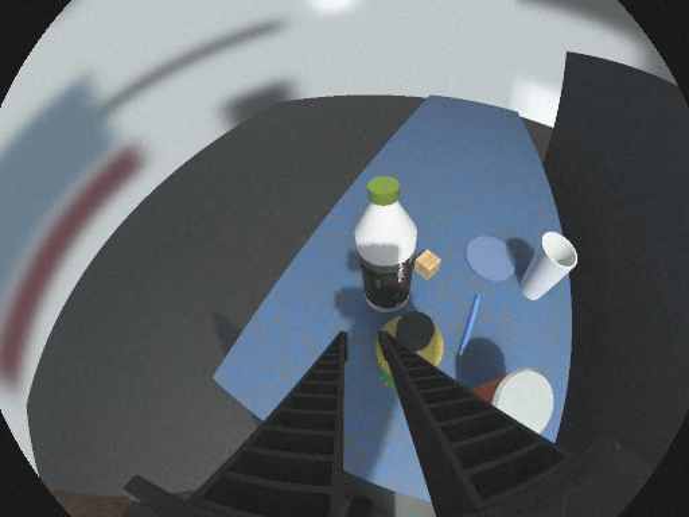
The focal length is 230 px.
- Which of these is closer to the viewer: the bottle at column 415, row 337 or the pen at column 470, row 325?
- the bottle
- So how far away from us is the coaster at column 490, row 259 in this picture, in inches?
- 14.1 inches
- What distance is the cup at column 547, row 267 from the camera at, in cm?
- 23.7 centimetres
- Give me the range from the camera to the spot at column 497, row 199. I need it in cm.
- 45.1 centimetres
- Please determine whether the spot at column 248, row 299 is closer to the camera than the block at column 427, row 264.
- nope
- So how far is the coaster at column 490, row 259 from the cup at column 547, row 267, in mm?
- 123 millimetres
